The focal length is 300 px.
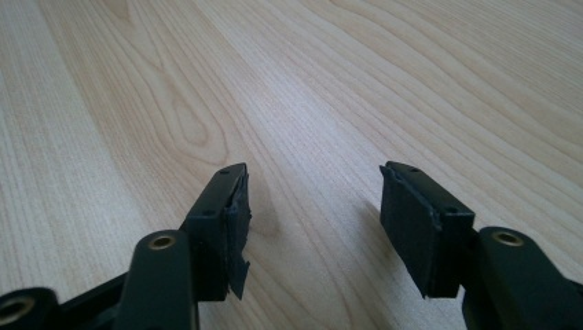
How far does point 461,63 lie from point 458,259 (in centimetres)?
12.4

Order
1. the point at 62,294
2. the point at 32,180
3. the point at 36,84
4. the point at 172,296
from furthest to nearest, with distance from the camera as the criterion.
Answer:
the point at 36,84 > the point at 32,180 > the point at 62,294 > the point at 172,296

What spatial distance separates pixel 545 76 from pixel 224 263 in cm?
17.6

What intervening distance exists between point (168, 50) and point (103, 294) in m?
0.134

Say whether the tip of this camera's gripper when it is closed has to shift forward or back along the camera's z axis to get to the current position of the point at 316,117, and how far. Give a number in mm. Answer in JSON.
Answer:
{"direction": "forward", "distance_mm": 22}

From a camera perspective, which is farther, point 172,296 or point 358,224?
point 358,224

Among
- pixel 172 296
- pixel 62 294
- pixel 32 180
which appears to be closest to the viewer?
pixel 172 296

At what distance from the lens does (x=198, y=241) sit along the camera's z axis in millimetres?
66

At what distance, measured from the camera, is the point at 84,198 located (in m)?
0.114

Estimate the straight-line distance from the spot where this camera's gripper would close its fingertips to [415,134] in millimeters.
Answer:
53

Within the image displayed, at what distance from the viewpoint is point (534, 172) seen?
12.0cm

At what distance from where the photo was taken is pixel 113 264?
10.2cm

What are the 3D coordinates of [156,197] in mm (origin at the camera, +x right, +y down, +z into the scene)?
(-52, 13, 115)

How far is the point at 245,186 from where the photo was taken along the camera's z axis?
0.091 m

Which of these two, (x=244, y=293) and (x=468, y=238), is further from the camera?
(x=244, y=293)

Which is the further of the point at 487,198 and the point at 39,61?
the point at 39,61

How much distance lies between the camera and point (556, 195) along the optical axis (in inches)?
4.50

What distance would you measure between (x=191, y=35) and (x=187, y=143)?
0.074 meters

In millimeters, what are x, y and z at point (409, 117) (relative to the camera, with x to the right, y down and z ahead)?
(53, -21, 134)

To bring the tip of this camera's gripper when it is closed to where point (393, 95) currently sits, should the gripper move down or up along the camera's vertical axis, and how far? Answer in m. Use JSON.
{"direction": "up", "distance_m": 0.039}

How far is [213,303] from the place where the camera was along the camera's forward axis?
3.67 inches

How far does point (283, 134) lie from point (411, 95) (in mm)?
64

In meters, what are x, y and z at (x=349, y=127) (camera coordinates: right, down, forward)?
(0.026, -0.016, 0.132)

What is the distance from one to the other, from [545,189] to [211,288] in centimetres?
12.8

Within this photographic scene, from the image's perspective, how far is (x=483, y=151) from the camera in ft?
0.410

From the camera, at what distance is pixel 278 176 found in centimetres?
11.9

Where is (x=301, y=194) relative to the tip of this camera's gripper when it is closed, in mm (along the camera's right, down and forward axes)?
(-5, 5, 3)
